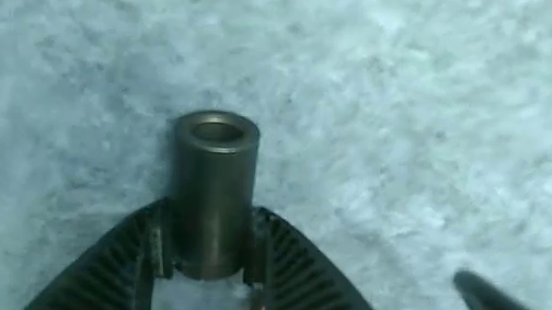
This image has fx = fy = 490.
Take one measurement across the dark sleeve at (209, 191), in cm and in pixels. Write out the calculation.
Actual size ≈ 3.8 cm
Edge pixels: (201, 278), (218, 110)
Size in the image = √((218 − 201)² + (278 − 110)²) = 169 px
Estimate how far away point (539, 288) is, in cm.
12.5
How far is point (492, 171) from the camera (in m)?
0.11
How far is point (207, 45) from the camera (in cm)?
10.2
